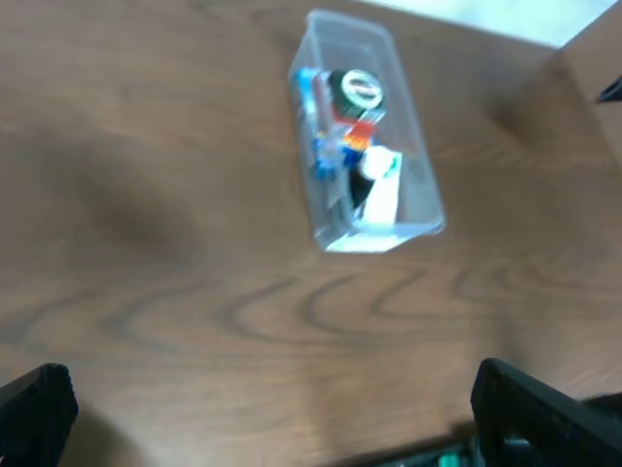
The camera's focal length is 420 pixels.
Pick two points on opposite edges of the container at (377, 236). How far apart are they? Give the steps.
Real size ≈ 15.5 cm
Edge pixels: (299, 141), (417, 117)
Size in pixels = √((417 - 299)² + (141 - 117)²) = 120 px
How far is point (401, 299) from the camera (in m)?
0.542
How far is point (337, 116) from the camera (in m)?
0.535
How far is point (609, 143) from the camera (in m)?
0.886
